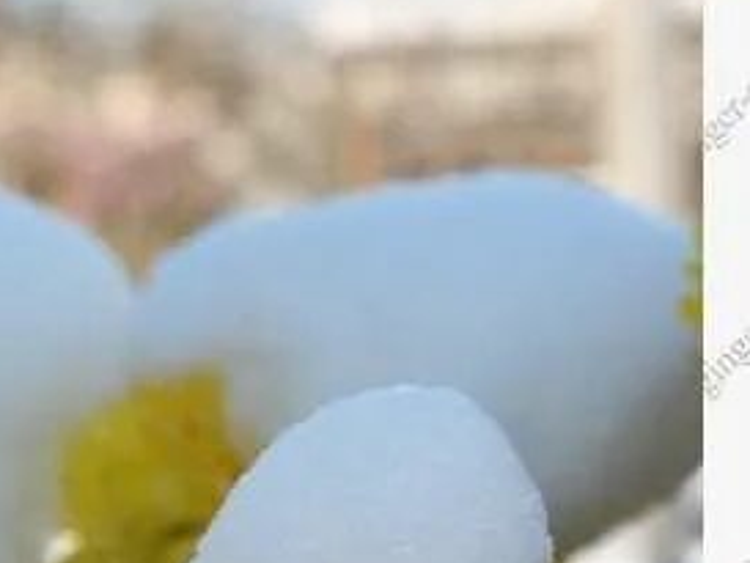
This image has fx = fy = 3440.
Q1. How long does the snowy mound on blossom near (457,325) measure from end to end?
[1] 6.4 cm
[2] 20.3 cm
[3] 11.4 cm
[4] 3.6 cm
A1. [1] 6.4 cm

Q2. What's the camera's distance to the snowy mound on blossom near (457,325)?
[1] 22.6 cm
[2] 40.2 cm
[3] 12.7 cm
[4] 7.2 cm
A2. [2] 40.2 cm

